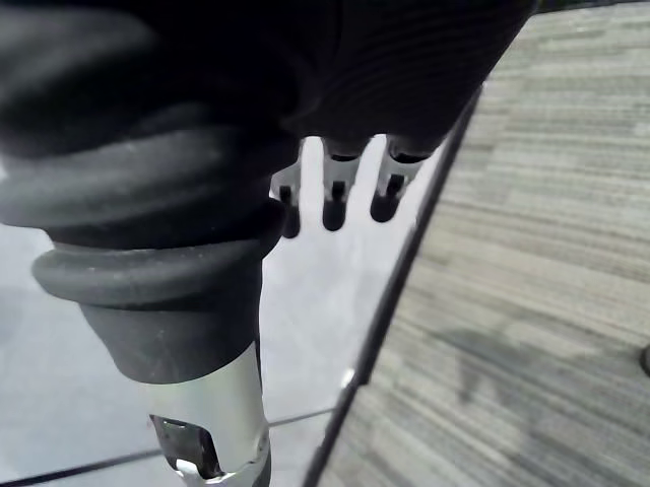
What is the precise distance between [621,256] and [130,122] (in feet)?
2.019

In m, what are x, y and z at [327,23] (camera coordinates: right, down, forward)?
(0.002, -0.033, 0.043)

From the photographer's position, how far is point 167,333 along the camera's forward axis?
2.39 inches

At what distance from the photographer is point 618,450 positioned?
406 millimetres

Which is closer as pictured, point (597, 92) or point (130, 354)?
point (130, 354)

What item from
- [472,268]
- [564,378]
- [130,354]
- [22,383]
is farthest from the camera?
[472,268]

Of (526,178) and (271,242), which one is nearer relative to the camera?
(271,242)

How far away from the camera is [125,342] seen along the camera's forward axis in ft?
0.200

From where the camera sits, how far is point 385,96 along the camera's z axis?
0.068 m

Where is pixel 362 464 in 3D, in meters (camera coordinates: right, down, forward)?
(0.097, 0.437, 0.647)

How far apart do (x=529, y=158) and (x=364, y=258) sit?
33.7 centimetres

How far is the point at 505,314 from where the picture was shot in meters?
0.525

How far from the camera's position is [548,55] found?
0.533 m

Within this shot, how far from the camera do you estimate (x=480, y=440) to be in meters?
0.516

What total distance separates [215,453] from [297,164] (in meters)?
0.103

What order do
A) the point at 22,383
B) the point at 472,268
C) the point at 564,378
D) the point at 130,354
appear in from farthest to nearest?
the point at 472,268 → the point at 564,378 → the point at 22,383 → the point at 130,354

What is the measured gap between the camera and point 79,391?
28.2cm

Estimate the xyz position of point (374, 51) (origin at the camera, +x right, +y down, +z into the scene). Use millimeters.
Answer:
(10, -35, 52)

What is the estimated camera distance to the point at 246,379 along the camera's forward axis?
3.03 inches

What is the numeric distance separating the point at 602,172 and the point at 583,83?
15.9 cm

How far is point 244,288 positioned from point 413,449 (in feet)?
2.169

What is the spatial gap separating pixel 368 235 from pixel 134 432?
408mm

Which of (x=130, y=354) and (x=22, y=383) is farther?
(x=22, y=383)
